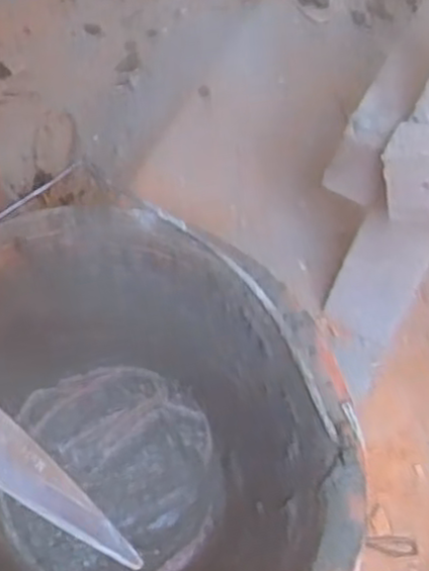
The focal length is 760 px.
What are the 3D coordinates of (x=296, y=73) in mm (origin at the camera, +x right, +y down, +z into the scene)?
(77, -199, 706)

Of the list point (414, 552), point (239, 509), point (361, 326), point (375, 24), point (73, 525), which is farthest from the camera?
point (375, 24)

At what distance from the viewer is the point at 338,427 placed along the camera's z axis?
14.68 inches

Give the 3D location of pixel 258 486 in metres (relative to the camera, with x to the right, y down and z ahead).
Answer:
(0.024, 0.114, 0.450)

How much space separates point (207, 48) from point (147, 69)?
0.064 metres

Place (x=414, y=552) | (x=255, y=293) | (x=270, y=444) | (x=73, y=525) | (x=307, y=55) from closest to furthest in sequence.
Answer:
1. (x=73, y=525)
2. (x=255, y=293)
3. (x=270, y=444)
4. (x=414, y=552)
5. (x=307, y=55)

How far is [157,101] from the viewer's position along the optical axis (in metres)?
0.674

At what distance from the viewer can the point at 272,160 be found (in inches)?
26.69

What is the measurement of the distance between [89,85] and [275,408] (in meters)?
0.446

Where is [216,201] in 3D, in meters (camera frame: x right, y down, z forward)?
(0.001, -0.070, 0.631)

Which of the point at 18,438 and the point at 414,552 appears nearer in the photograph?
the point at 18,438

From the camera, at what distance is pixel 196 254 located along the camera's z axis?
398 millimetres

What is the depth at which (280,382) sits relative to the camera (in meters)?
0.408

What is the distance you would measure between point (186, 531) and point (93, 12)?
55.8cm

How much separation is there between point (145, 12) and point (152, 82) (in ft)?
0.435

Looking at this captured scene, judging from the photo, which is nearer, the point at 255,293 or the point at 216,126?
the point at 255,293

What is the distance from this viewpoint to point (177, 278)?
0.413m

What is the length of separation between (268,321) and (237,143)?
0.991 ft

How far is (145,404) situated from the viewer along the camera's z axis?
528mm

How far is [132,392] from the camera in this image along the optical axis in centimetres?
52.9

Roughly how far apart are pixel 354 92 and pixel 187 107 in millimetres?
183

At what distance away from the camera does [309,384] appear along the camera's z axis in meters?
0.382

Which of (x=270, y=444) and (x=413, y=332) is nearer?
(x=270, y=444)
